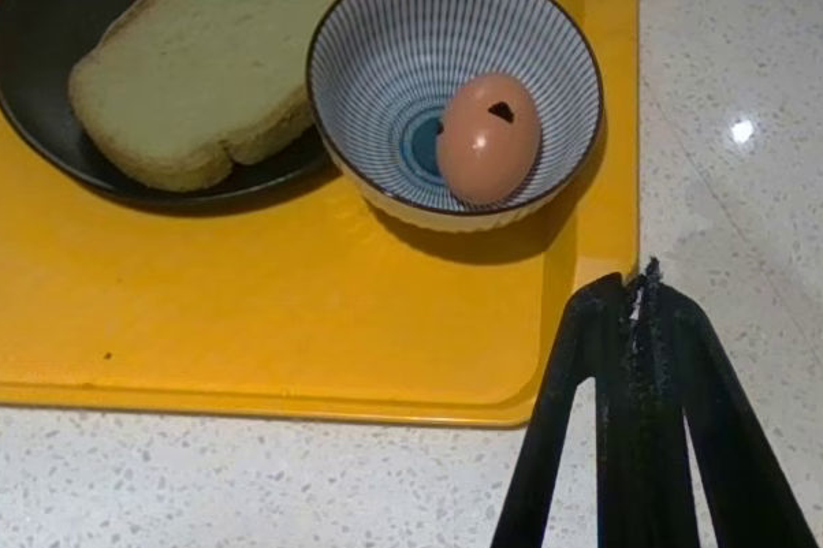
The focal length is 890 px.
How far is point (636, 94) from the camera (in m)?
0.403
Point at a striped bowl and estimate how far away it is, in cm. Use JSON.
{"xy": [435, 23], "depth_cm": 36.9}
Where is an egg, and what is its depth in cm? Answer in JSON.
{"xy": [490, 135], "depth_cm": 34.4}
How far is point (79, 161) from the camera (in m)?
0.385
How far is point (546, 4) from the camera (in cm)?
36.2
